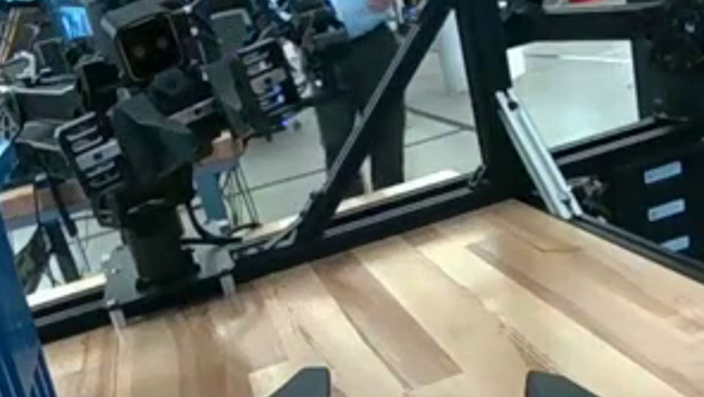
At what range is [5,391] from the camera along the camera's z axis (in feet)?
1.272

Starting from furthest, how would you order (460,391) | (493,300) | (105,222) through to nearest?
(105,222) > (493,300) > (460,391)

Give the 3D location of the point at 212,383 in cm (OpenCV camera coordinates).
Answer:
(-10.1, 13.6, 55.4)

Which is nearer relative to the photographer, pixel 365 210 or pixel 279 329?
pixel 279 329

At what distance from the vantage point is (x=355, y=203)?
814 millimetres

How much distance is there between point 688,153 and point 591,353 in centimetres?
43.7

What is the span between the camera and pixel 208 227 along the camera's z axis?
78.0 centimetres

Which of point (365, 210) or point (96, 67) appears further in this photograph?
point (365, 210)

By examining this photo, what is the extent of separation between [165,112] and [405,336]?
25.0cm

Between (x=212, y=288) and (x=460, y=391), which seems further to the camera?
(x=212, y=288)

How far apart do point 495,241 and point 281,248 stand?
0.206 metres

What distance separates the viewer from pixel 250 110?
1.875 feet

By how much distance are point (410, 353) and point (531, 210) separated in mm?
270

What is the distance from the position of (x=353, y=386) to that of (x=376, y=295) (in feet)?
0.456

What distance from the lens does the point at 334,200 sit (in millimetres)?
755

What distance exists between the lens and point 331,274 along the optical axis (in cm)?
70.9

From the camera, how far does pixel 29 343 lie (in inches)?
19.48

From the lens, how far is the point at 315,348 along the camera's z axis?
0.570 m

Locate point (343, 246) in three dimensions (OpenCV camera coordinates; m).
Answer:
(-0.008, 0.048, 0.765)

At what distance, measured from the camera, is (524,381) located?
1.505 ft

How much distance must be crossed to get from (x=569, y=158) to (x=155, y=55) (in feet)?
1.418

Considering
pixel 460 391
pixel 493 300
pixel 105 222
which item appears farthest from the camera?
pixel 105 222

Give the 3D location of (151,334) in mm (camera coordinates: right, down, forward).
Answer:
(-177, 120, 675)
